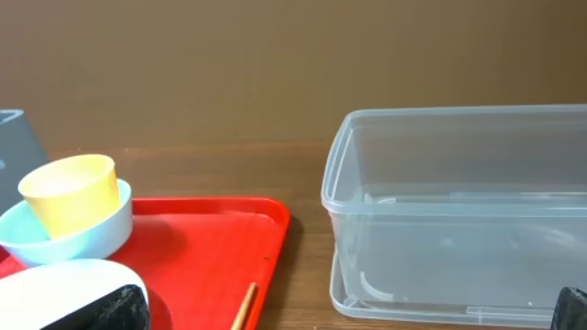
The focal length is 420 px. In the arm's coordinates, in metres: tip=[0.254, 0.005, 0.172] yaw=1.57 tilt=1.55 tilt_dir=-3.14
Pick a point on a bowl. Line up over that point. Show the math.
Bowl: pixel (20, 233)
Going straight down, the gripper lands: below the picture
Gap right in the picture ≈ -0.321 m
Gap up in the picture ≈ 0.248 m
Picture right, in the arm's axes = (cos(yaw), sin(yaw)) = (cos(1.57), sin(1.57)) = (0.001, 1.000)
Picture up, in the arm's axes = (-sin(yaw), cos(yaw)) = (-1.000, 0.001)
Move = gap right * picture right + gap up * picture up = -0.321 * (0.001, 1.000) + 0.248 * (-1.000, 0.001) = (-0.248, -0.321) m
Target = tip + move = (0.254, 0.005) + (-0.248, -0.321) = (0.006, -0.316) m
Distance to move = sqrt((-0.248)^2 + (-0.321)^2) = 0.406 m
Lined up before moving (within 0.02 m)? 0.406 >= 0.02, so no
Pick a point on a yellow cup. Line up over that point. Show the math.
Yellow cup: pixel (69, 187)
Going straight down, the gripper lands: below the picture
Gap right in the picture ≈ -0.266 m
Gap up in the picture ≈ 0.259 m
Picture right, in the arm's axes = (cos(yaw), sin(yaw)) = (cos(1.57), sin(1.57)) = (0.001, 1.000)
Picture up, in the arm's axes = (-sin(yaw), cos(yaw)) = (-1.000, 0.001)
Move = gap right * picture right + gap up * picture up = -0.266 * (0.001, 1.000) + 0.259 * (-1.000, 0.001) = (-0.259, -0.266) m
Target = tip + move = (0.254, 0.005) + (-0.259, -0.266) = (-0.005, -0.261) m
Distance to move = sqrt((-0.259)^2 + (-0.266)^2) = 0.371 m
Lined up before moving (within 0.02 m)? 0.371 >= 0.02, so no
